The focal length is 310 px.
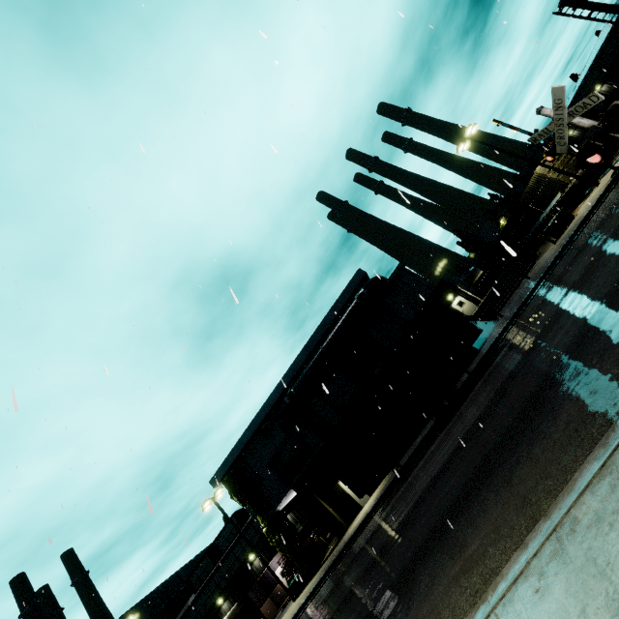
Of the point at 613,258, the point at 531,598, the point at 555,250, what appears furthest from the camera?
the point at 555,250

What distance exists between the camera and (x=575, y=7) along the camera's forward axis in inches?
830

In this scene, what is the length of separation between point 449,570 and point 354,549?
1324cm

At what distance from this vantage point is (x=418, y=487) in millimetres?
12484

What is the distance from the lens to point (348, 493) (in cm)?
2339

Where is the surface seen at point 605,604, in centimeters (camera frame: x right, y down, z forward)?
(239, 238, 250)

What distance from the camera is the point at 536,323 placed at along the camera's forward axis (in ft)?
41.4

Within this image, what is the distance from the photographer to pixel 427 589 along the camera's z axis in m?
6.12

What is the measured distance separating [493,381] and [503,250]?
33.2 metres

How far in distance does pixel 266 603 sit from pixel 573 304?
1653 inches

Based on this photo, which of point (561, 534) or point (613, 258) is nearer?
point (561, 534)

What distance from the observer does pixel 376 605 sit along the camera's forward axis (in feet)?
26.4

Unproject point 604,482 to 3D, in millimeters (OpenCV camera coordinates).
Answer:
(3202, 1871, 3354)

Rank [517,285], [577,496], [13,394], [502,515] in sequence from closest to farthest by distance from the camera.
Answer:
1. [13,394]
2. [577,496]
3. [502,515]
4. [517,285]

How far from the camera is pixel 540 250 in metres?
32.2

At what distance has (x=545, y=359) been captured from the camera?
28.7 ft

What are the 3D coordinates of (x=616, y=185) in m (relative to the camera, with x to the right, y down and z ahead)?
(16.70, -6.76, 16.83)

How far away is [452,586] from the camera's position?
5.36 m

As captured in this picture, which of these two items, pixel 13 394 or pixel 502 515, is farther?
pixel 502 515

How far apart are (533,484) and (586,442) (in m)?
1.15

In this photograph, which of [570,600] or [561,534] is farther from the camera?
[561,534]

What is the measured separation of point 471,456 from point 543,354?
146 inches

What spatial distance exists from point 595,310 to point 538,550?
667 cm
